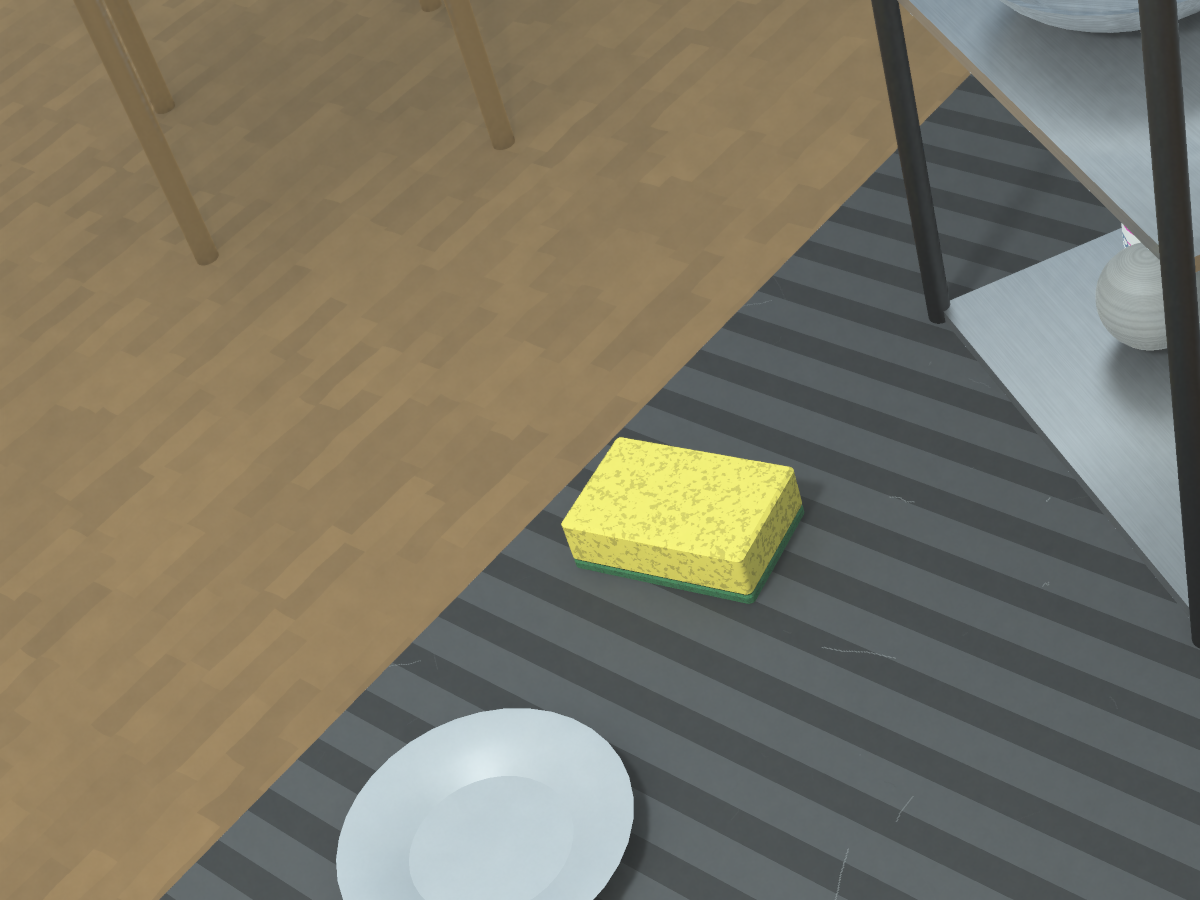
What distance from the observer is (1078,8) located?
96.5 centimetres

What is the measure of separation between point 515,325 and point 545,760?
4.252 feet

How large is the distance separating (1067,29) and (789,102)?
152.7 cm

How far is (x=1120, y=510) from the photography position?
1035 mm

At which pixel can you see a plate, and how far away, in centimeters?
[490,814], 99.7 centimeters

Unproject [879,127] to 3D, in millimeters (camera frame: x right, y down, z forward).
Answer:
(315, -363, 2371)

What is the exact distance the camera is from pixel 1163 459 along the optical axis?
3.453ft

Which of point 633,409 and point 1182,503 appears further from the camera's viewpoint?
point 633,409

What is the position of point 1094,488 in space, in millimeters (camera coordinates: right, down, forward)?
(247, 19, 1049)

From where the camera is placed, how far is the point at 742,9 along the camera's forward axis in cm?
262.3

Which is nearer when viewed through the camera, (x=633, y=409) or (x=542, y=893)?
(x=542, y=893)

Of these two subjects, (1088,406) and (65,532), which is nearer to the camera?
(1088,406)

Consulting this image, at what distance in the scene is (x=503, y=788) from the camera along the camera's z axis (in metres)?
1.007

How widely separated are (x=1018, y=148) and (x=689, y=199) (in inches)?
43.12

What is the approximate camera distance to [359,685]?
1.935 m

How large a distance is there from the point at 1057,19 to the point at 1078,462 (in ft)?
0.803

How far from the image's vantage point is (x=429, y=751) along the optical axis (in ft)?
3.353

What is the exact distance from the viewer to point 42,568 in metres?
2.167
